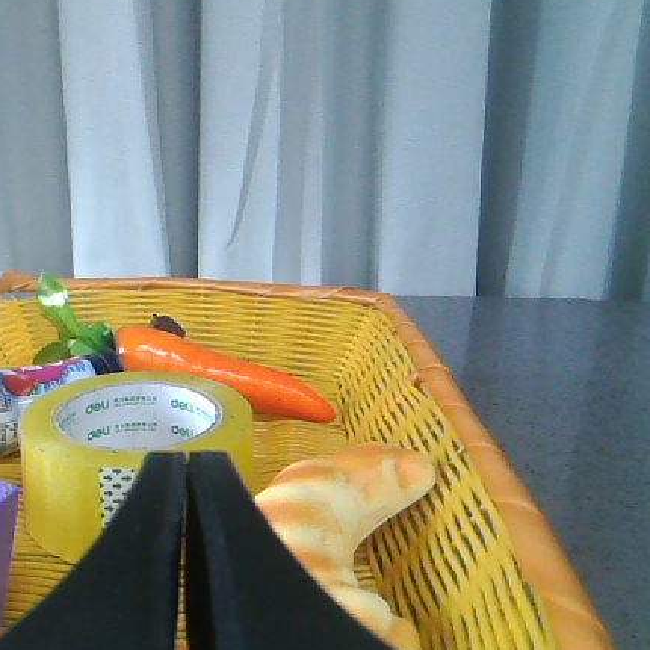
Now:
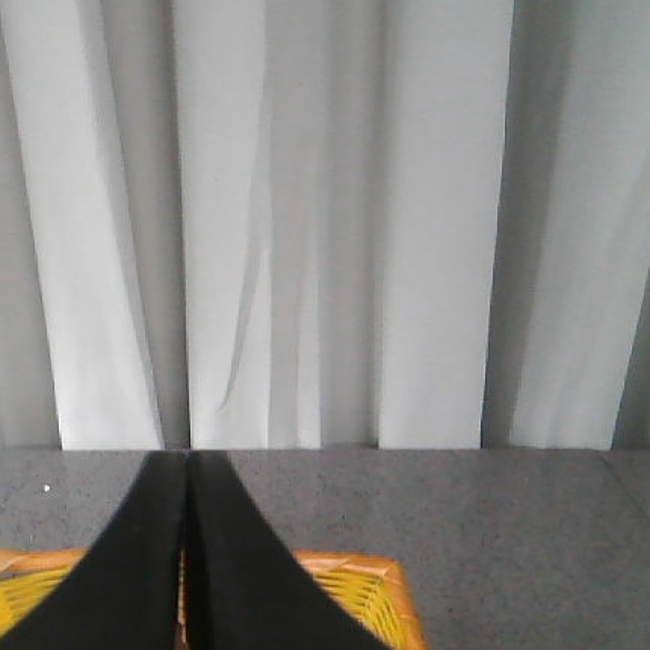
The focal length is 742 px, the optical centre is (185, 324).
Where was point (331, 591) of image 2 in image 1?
[325, 315]
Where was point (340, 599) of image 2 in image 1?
[334, 322]
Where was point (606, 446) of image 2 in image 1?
[598, 297]
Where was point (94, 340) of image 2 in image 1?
[112, 170]
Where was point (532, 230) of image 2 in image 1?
[522, 67]
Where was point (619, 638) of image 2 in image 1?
[604, 383]
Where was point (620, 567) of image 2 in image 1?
[607, 352]
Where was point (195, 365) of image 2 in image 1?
[206, 197]
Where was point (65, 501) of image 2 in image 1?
hidden
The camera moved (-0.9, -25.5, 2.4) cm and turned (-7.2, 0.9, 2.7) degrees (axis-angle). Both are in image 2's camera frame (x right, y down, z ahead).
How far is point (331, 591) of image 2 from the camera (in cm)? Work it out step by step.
Same point in image 1: (325, 315)
Lens distortion: small
Corrected for the turn = (325, 315) rotated by (7.2, -0.9, -2.7) degrees = (312, 215)
Shift in y = 215 - 591 = -376 px
Pixels from centre = 215 - 324 = -109 px
Depth = (focal length * move down - pixels from centre * move ahead) / shift = (742 * (-25.5) - (-109) * 2.4) / (-376) = (-18921 - (-261.6)) / (-376) = -18659.4 / (-376) = 49.6 cm
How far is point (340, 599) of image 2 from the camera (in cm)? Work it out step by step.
Same point in image 1: (334, 322)
Lens distortion: small
Corrected for the turn = (334, 322) rotated by (7.2, -0.9, -2.7) degrees = (321, 222)
Shift in y = 222 - 599 = -377 px
Pixels from centre = 222 - 324 = -102 px
Depth = (focal length * move down - pixels from centre * move ahead) / shift = (742 * (-25.5) - (-102) * 2.4) / (-377) = (-18921 - (-244.8)) / (-377) = -18676.2 / (-377) = 49.5 cm
